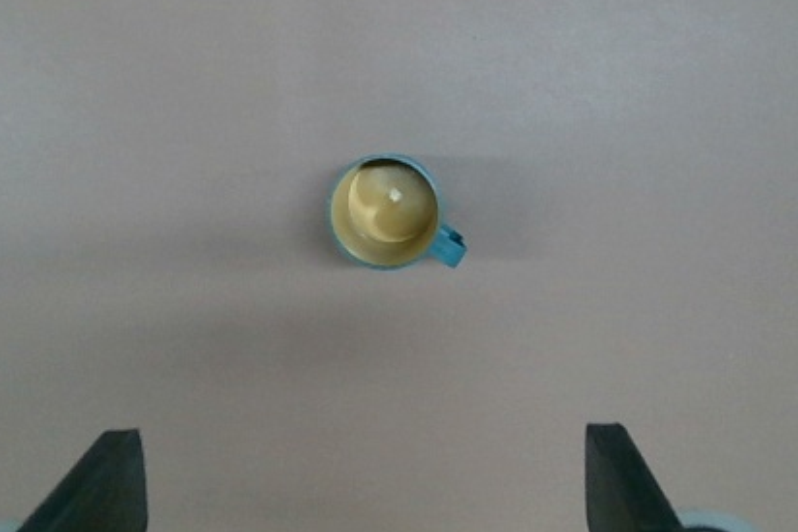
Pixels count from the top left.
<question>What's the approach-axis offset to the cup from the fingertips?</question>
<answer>Approx. 44.2 cm.</answer>
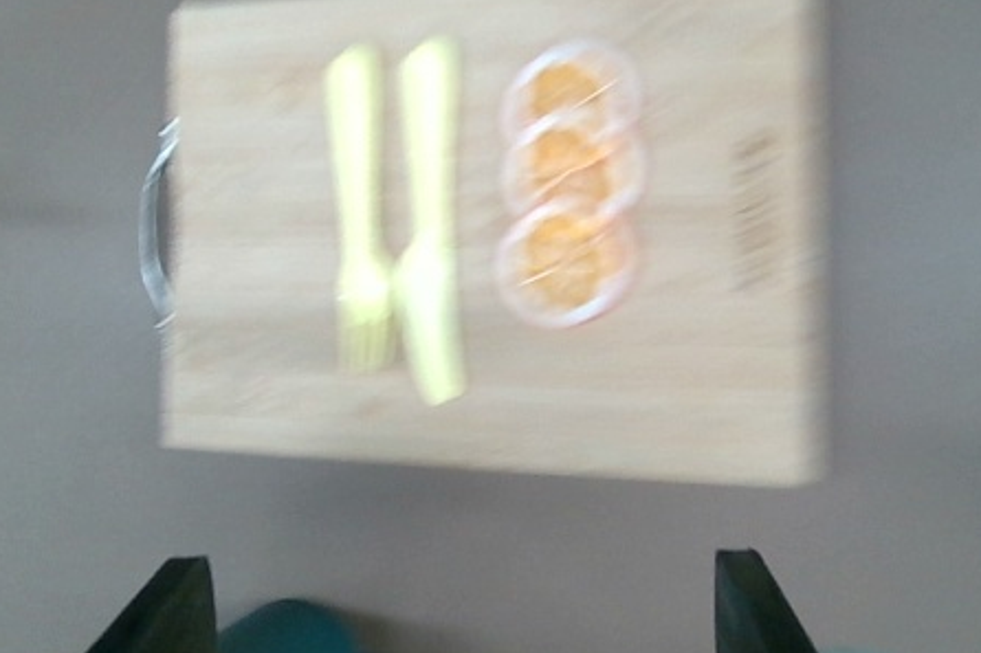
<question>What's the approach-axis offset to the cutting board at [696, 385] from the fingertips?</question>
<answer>Approx. 21.4 cm.</answer>
